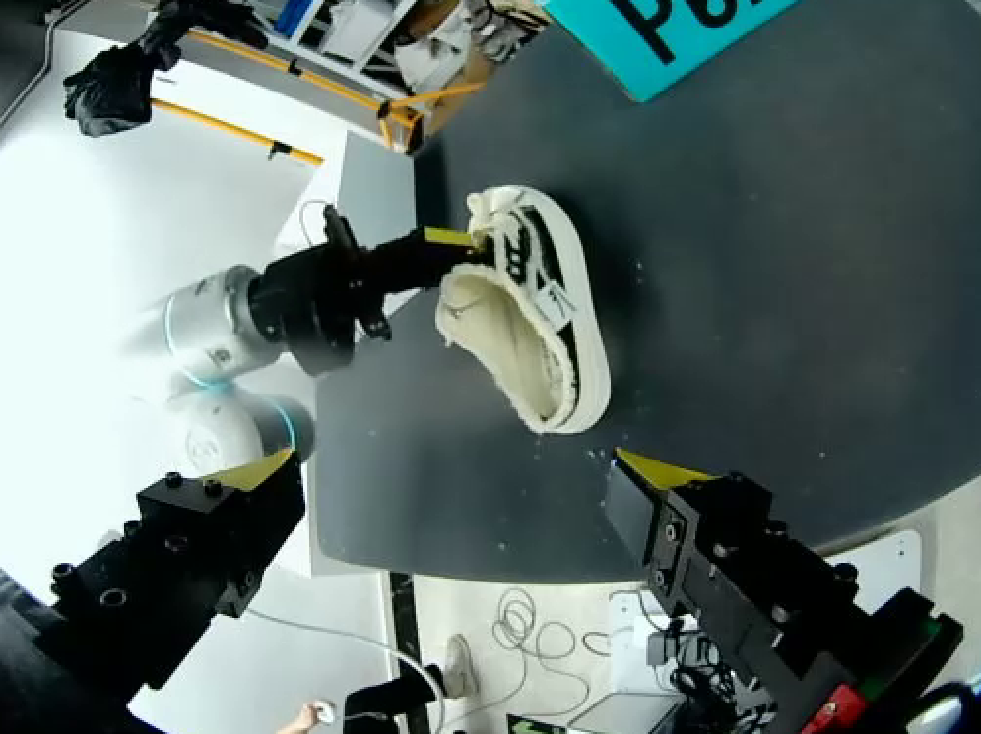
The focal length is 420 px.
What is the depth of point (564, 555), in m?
0.308
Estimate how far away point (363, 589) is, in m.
1.466
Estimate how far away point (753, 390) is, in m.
0.227
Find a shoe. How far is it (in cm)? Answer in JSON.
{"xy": [524, 309], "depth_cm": 31.2}
